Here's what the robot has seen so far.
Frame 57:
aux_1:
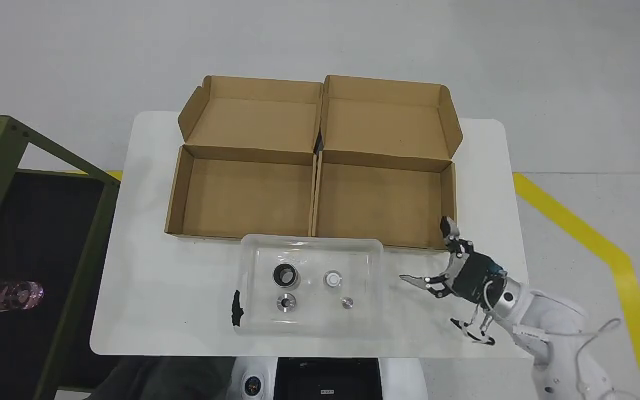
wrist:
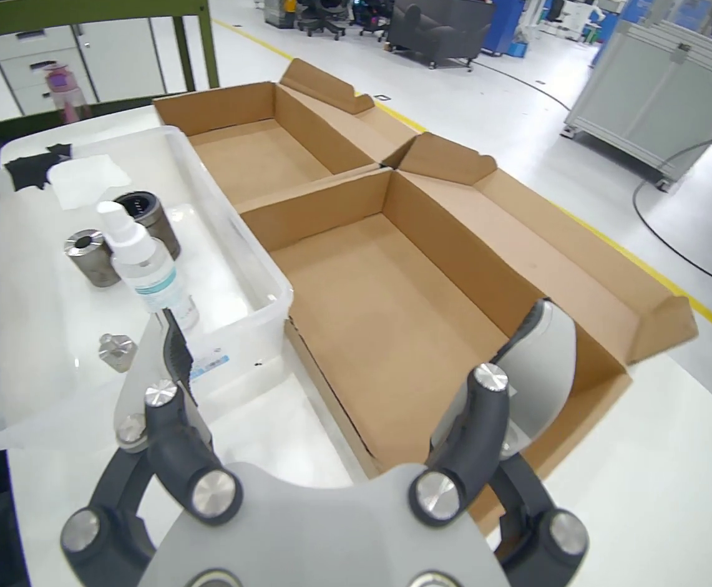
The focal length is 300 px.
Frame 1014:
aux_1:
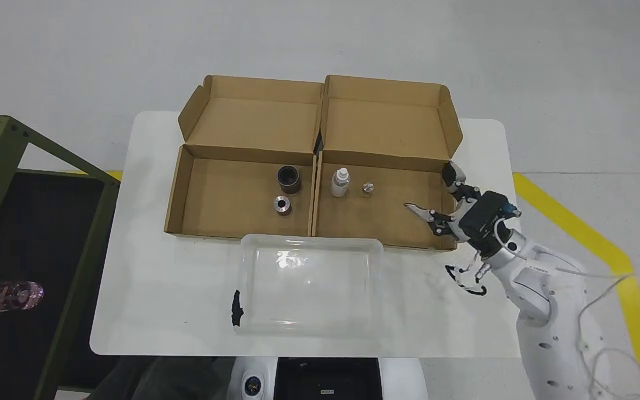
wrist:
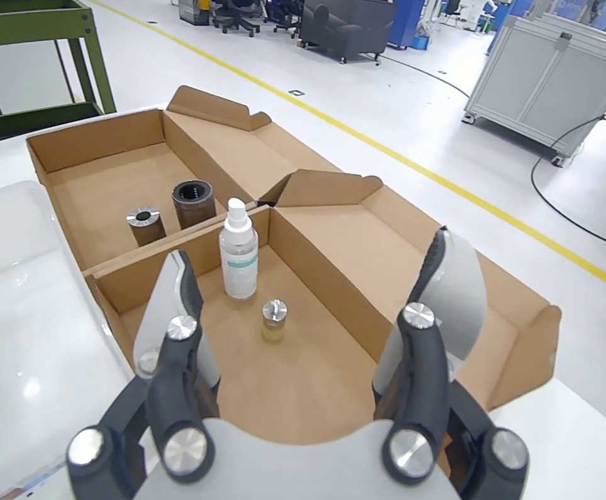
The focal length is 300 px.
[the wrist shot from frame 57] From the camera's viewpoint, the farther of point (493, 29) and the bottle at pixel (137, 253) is point (493, 29).
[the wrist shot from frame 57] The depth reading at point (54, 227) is 322 mm.
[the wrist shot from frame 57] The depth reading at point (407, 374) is 293 mm.
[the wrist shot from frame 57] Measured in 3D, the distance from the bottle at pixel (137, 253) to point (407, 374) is 251 mm.
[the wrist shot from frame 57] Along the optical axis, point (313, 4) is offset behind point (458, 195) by 3166 mm.
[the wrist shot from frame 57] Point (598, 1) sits 5160 mm from the camera.
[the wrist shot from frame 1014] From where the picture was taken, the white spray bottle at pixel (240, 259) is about 318 mm away.
